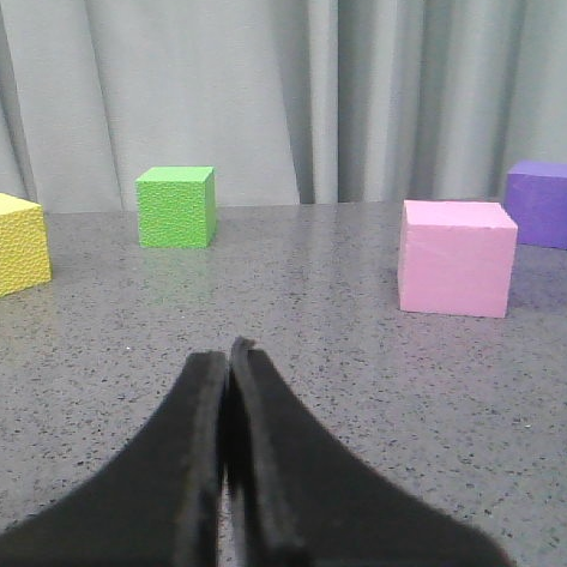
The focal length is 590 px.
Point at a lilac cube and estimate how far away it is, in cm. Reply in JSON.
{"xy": [546, 195], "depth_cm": 48.0}
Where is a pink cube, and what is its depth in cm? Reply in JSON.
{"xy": [458, 243], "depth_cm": 35.9}
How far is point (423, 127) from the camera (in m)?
0.664
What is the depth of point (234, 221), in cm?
59.1
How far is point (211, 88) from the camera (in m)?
0.606
